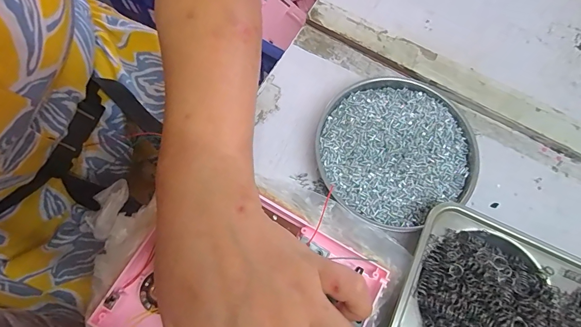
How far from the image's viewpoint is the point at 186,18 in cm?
24.2

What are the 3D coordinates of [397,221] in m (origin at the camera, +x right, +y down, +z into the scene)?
(0.086, 0.046, 0.292)

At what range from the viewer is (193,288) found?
0.599 feet

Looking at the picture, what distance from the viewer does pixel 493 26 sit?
366 millimetres

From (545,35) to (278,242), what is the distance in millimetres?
359

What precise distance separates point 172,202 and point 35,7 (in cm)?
13.5

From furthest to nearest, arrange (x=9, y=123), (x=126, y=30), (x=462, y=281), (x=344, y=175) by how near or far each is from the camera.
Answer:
(x=126, y=30)
(x=344, y=175)
(x=462, y=281)
(x=9, y=123)

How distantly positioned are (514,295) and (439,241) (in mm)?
58

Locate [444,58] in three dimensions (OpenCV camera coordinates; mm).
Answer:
(151, -103, 356)

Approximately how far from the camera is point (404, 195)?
29.9cm

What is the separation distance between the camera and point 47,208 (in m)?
0.34

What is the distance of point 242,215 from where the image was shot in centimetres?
20.2

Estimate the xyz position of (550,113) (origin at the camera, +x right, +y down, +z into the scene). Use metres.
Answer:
(0.243, -0.047, 0.339)

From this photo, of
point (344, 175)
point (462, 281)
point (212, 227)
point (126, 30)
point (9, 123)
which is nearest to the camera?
point (212, 227)

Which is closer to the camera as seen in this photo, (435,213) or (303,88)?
(435,213)

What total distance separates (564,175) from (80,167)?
452 mm

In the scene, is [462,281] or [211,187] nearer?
[211,187]

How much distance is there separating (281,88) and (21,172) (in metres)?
0.23

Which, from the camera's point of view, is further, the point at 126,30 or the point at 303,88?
the point at 126,30

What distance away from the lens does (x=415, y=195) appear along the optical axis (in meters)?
0.30

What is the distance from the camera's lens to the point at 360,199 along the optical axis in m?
0.29

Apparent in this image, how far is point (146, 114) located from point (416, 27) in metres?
0.29

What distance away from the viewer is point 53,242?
1.135 feet
